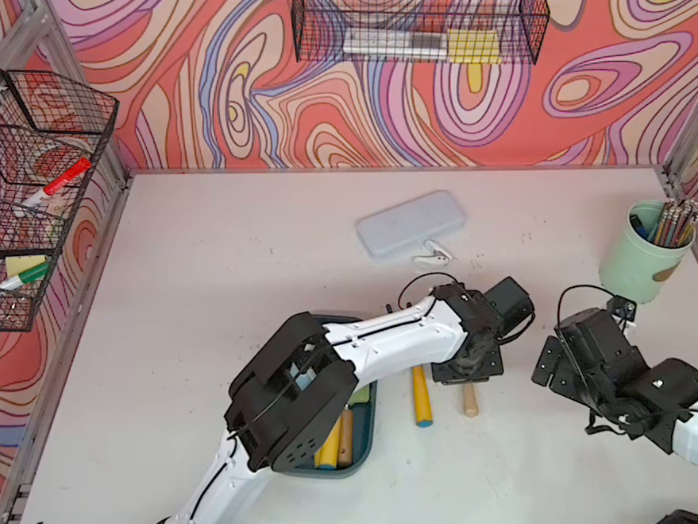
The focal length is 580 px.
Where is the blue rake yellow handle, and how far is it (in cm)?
(424, 417), 87.7 cm
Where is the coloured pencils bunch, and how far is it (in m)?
(675, 226), 0.925 m
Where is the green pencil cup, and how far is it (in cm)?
(638, 268), 94.7 cm
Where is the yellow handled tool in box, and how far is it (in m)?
(329, 455), 0.817 m
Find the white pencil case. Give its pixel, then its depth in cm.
(402, 226), 112.4 cm
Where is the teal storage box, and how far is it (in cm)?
(362, 425), 88.0 cm
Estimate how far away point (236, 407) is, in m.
0.567
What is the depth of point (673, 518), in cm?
69.2
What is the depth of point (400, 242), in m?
1.084
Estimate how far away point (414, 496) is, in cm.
83.1
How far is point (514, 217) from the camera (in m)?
1.154
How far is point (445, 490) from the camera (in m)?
0.833
